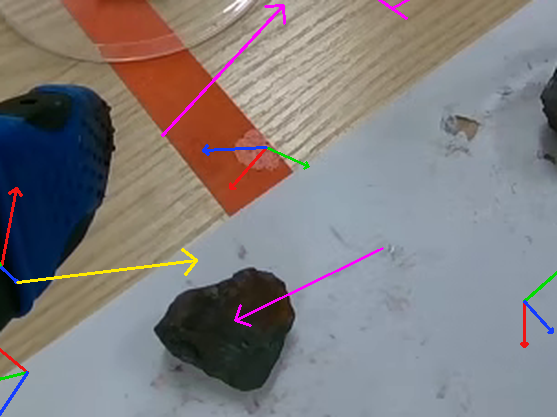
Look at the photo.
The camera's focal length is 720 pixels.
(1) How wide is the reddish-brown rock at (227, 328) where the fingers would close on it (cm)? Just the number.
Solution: 2.4
